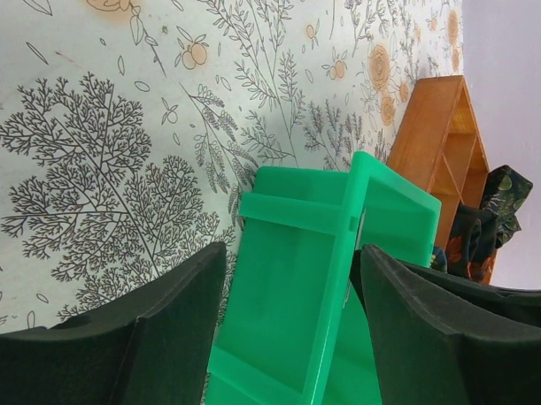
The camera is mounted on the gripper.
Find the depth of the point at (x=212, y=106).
About 206 millimeters.
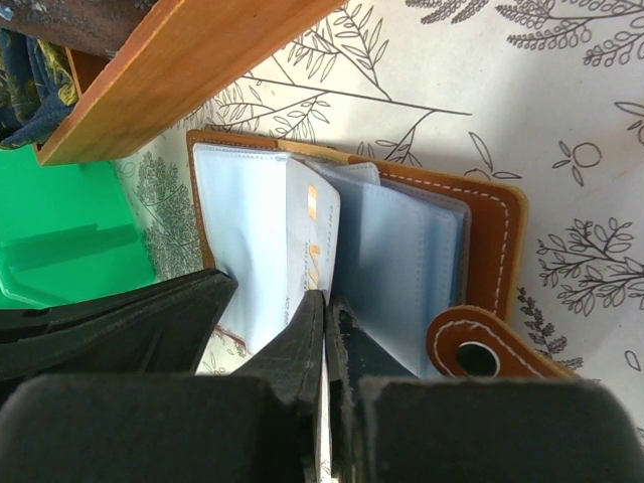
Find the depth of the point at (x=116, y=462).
About 30 millimeters.
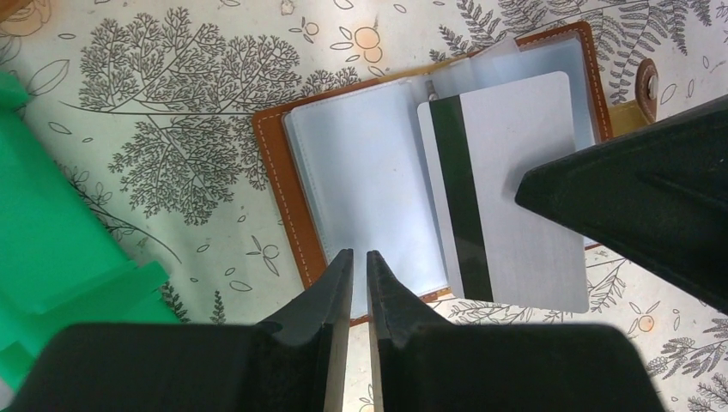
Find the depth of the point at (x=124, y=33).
About 151 millimeters.
